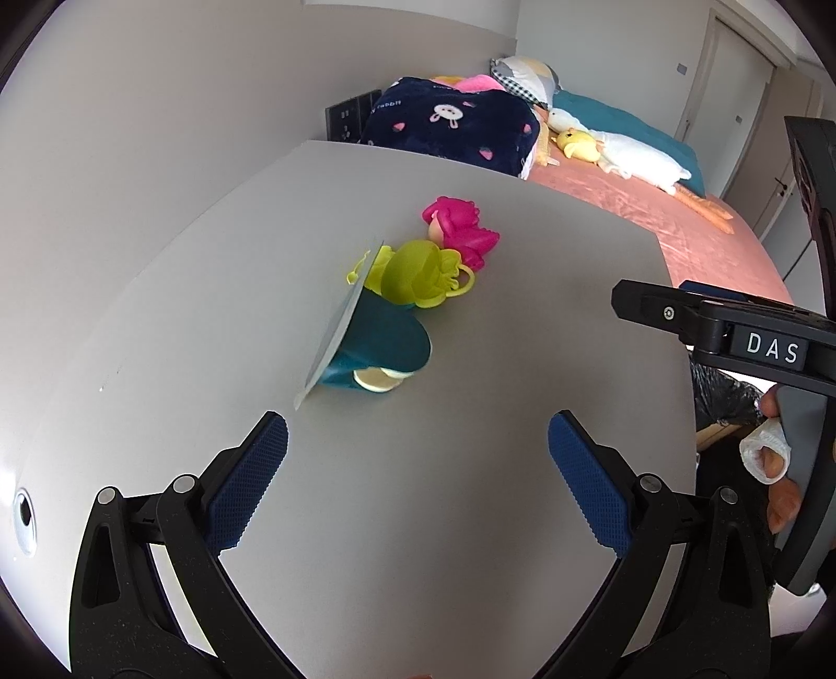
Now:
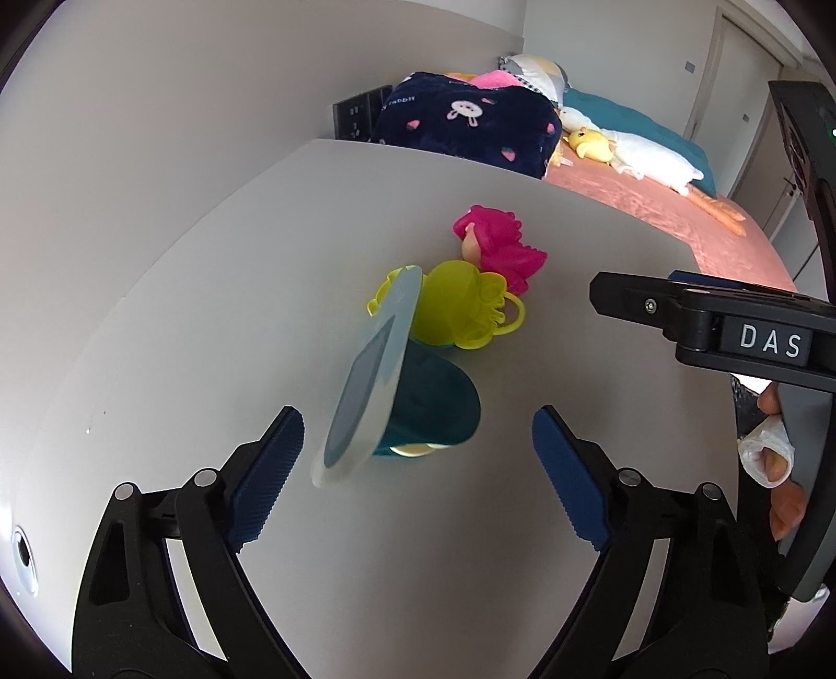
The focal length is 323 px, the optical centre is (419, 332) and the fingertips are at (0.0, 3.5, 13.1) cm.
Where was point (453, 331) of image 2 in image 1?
[413, 294]
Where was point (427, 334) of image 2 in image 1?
[393, 296]
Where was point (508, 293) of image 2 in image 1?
[462, 265]
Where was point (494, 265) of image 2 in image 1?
[453, 244]
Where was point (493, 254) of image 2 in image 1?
[453, 235]
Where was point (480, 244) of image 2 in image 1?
[442, 227]
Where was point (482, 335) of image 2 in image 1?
[436, 295]
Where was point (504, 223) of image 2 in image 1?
[465, 210]
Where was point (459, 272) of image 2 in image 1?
[421, 249]
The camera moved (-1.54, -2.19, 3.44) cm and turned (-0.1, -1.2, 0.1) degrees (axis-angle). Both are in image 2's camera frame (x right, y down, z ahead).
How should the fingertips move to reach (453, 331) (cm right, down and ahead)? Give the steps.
Same point in image 1: (413, 294)
Lens distortion: small
Corrected for the turn = (413, 294) rotated by (0.1, 1.2, -0.1) degrees = (420, 293)
Disparity in y = 293 - 331 = -38 px
Pixels from centre = 293 - 332 = -39 px
Depth = (focal length * move down - pixels from centre * move ahead) / disparity = (323 * (-2.19) - (-39) * 3.44) / (-38) = (-707.37 - (-134.16)) / (-38) = -573.21 / (-38) = 15.1 cm
Right of the camera = (x - centre x) * depth / focal length = (453 - 419) * 15.1 / 323 = 1.6 cm
Down from the camera = (y - centre y) * depth / focal length = (331 - 332) * 15.1 / 323 = 0.0 cm
From the fingertips = (right, down, depth) - fingertips = (1.6, 0.0, 15.1) - (0.0, 3.5, 13.1) = (1.6, -3.5, 2.0) cm
Is that point where the fingertips would close? no
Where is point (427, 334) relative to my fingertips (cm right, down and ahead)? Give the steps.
Same point in image 1: (393, 296)
Lens distortion: small
Corrected for the turn = (393, 296) rotated by (0.1, 1.2, -0.1) degrees = (400, 296)
Disparity in y = 296 - 334 = -38 px
Pixels from centre = 296 - 332 = -36 px
Depth = (focal length * move down - pixels from centre * move ahead) / disparity = (323 * (-2.19) - (-36) * 3.44) / (-38) = (-707.37 - (-123.84)) / (-38) = -583.53 / (-38) = 15.4 cm
Right of the camera = (x - centre x) * depth / focal length = (427 - 419) * 15.4 / 323 = 0.4 cm
Down from the camera = (y - centre y) * depth / focal length = (334 - 332) * 15.4 / 323 = 0.1 cm
From the fingertips = (right, down, depth) - fingertips = (0.4, 0.1, 15.4) - (0.0, 3.5, 13.1) = (0.4, -3.4, 2.3) cm
Is that point where the fingertips would close? no
